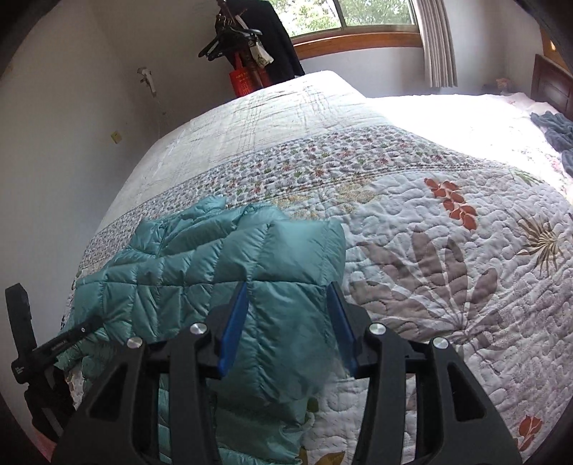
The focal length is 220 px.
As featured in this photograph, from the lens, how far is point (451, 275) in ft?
0.558

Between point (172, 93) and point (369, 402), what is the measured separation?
197.4 centimetres

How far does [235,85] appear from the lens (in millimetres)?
1202

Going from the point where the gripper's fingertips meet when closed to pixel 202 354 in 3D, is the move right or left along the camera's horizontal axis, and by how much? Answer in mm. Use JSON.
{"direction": "left", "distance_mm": 31}

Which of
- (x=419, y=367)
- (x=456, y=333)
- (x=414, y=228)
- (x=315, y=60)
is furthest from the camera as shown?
(x=315, y=60)

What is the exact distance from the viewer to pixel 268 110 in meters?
0.596

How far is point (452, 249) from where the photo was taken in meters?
0.184

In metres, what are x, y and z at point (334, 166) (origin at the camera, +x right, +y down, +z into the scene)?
(0.070, -0.105, 0.318)

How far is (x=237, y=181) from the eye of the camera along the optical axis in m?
0.377

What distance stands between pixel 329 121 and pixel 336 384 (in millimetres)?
466

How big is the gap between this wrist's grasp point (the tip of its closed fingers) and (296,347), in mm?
38

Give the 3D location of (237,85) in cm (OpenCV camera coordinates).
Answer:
(-33.9, -100.3, 120.3)

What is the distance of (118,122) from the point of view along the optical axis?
1.134m

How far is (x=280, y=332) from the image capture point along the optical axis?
0.444 ft

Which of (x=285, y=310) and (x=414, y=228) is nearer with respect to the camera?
(x=285, y=310)

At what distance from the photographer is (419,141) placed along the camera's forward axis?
0.995 ft

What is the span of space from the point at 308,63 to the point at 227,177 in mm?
1467

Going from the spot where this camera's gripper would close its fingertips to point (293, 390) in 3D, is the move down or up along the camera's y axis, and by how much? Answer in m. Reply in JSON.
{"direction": "down", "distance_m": 0.069}

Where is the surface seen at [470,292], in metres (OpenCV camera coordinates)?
(0.175, 0.055, 0.152)

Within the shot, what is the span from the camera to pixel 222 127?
25.12 inches

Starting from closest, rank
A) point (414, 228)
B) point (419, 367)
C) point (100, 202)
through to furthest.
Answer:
point (419, 367) → point (414, 228) → point (100, 202)

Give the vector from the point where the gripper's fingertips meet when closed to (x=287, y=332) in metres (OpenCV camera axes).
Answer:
(-0.002, 0.028, 0.006)

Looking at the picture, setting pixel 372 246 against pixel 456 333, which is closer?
pixel 456 333

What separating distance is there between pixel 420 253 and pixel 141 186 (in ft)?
2.540

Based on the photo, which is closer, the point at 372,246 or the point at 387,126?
the point at 372,246

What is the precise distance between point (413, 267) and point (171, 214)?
0.411m

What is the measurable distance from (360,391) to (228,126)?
2.379 ft
